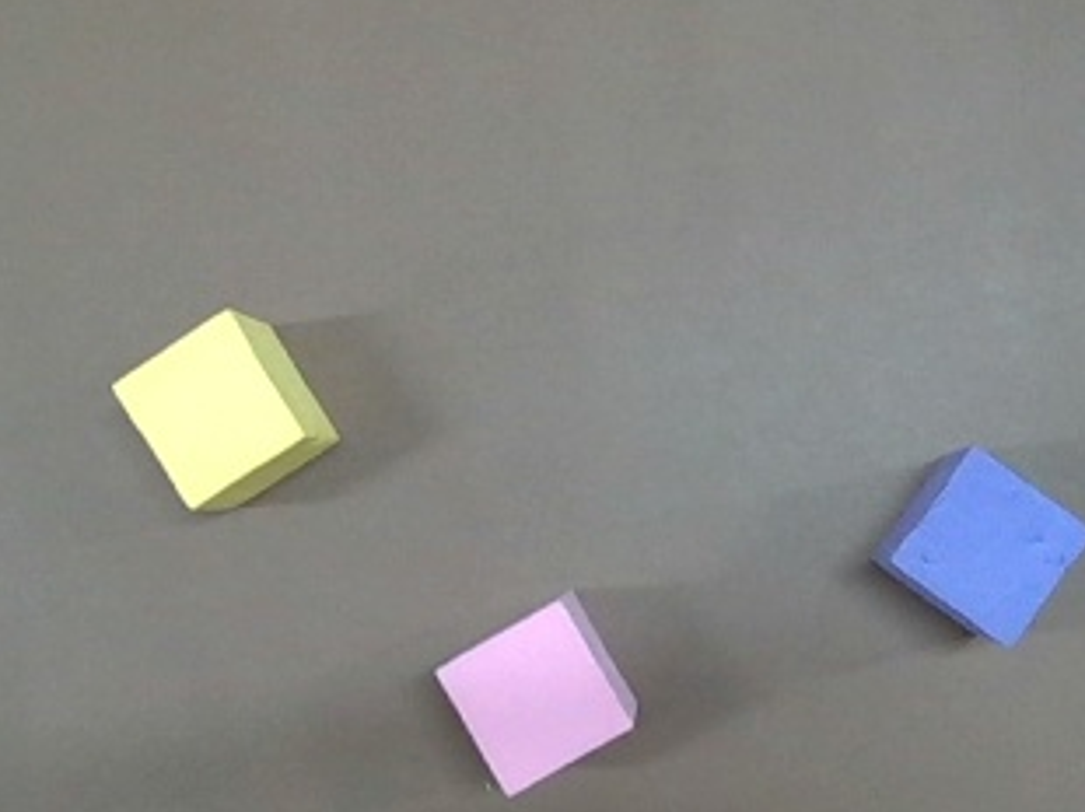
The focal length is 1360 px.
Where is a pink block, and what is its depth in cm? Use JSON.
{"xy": [540, 694], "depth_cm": 54.8}
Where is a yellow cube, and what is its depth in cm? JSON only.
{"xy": [218, 404], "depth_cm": 55.7}
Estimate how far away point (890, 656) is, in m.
0.604
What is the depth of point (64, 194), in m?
0.624
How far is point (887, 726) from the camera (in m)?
0.604
